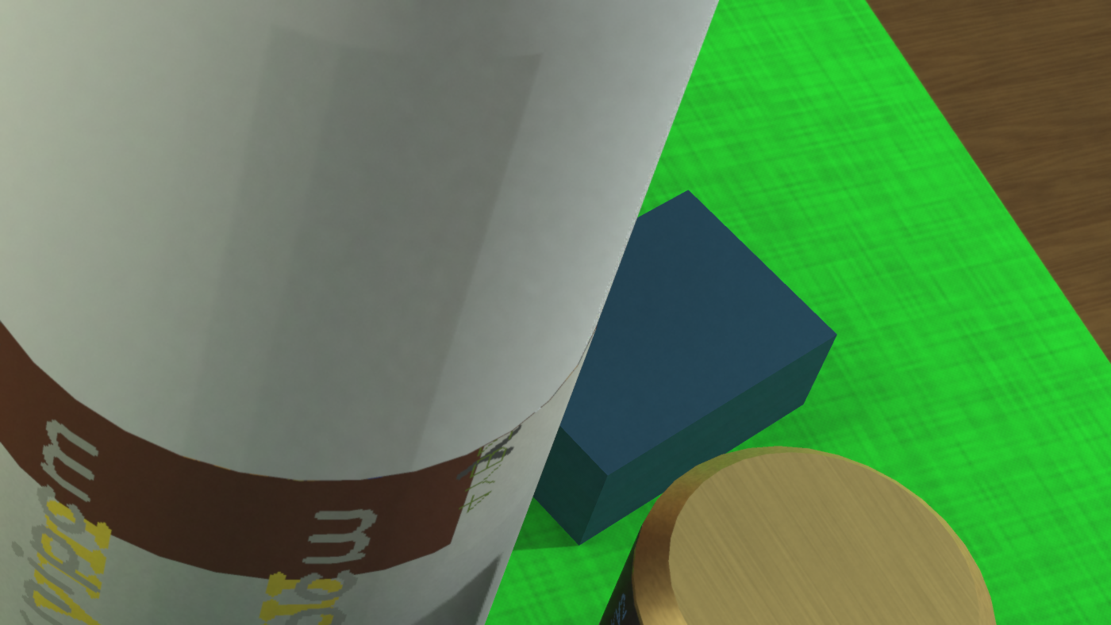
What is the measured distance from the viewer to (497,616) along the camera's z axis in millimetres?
533

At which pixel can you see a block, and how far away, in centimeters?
(677, 367), 55.1 centimeters

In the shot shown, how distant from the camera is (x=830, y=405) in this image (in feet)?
1.92

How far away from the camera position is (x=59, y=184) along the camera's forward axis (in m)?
0.33

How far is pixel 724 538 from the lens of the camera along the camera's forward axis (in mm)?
387

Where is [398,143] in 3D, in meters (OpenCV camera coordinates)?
(-0.017, -0.018, 0.303)

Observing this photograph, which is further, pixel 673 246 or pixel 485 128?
pixel 673 246

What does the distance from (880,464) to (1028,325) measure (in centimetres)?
5.8

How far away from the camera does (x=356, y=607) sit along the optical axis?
1.241 feet

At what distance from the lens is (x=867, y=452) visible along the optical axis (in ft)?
1.90

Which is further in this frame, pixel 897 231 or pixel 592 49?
pixel 897 231

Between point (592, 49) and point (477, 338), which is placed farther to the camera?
point (477, 338)

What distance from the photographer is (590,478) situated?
0.54 metres

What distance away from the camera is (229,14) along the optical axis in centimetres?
29.2

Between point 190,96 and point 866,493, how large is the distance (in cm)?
13.6

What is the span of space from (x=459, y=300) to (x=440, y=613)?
0.08 meters

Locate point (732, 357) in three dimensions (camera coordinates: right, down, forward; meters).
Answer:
(0.036, 0.009, 0.556)

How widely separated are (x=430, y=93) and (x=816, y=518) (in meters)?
0.12
